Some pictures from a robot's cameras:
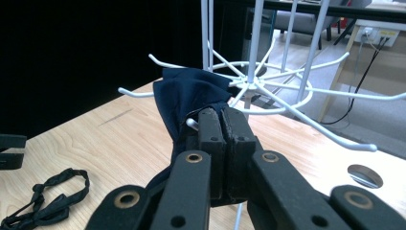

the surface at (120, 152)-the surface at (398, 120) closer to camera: the surface at (120, 152)
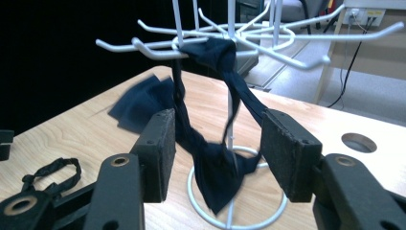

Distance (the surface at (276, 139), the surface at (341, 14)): 138 centimetres
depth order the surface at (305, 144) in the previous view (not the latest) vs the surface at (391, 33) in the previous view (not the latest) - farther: the surface at (391, 33) in the previous view (not the latest)
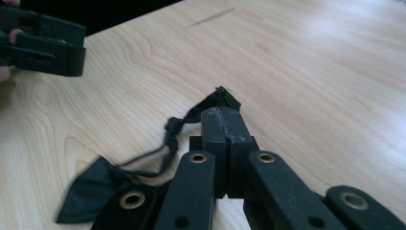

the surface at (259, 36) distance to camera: 26 centimetres
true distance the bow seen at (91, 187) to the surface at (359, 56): 29 centimetres
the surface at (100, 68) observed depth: 23 centimetres
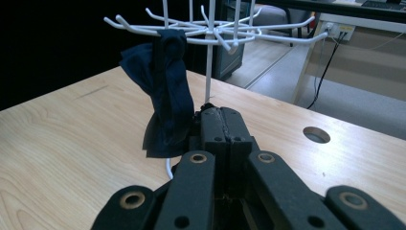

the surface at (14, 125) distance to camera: 38 centimetres
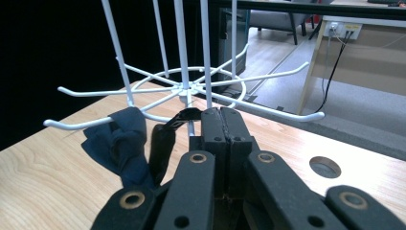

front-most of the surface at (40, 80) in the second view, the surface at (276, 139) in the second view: the surface at (276, 139) in the second view
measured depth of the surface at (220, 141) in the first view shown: 8 centimetres
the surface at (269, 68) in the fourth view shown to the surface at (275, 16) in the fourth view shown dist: 87 centimetres
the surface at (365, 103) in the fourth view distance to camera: 177 centimetres
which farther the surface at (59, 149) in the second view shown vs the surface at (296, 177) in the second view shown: the surface at (59, 149) in the second view shown
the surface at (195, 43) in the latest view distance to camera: 134 centimetres
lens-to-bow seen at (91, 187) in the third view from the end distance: 14 centimetres
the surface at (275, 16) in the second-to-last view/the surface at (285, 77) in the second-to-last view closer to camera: the surface at (285, 77) in the second-to-last view
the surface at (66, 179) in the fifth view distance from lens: 35 centimetres
